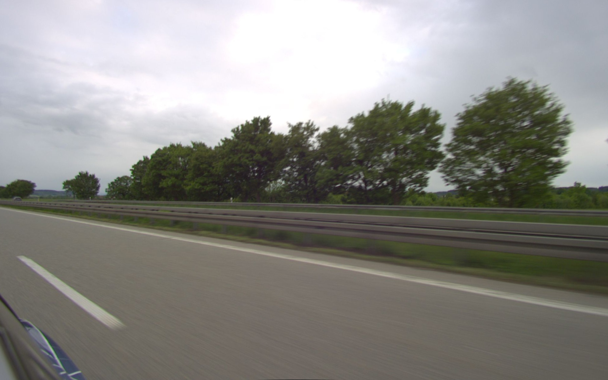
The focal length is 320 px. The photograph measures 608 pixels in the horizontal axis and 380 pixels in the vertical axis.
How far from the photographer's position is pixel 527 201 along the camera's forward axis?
24.0 metres

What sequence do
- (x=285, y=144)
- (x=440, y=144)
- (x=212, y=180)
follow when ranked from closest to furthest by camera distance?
1. (x=440, y=144)
2. (x=285, y=144)
3. (x=212, y=180)

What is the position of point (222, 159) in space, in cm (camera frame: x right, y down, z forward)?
(-1217, -450, 5005)

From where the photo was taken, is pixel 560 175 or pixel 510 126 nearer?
pixel 560 175

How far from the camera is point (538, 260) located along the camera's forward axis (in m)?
5.93

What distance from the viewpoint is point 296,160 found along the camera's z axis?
36661 mm

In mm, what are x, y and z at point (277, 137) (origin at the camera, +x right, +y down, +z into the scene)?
(-2520, -5811, 36728)

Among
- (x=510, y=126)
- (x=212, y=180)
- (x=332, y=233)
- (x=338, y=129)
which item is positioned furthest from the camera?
(x=212, y=180)

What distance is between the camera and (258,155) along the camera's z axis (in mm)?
37951

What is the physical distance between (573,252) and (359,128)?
2564cm

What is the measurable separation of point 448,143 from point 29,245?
26.3 m

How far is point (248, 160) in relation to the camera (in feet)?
127

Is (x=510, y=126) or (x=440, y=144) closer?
(x=510, y=126)

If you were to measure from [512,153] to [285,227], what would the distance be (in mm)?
20724

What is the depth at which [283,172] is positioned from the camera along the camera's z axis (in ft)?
131

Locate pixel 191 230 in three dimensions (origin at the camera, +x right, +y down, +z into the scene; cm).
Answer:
(-440, 163, 1286)

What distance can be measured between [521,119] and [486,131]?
2.41 metres

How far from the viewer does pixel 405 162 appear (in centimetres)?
3203

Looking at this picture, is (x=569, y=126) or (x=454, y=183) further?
(x=454, y=183)

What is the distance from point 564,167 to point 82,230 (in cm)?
2966

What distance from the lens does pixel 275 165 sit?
41.3m

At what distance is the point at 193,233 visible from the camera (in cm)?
1156

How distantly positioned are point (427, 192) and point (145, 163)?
186 feet
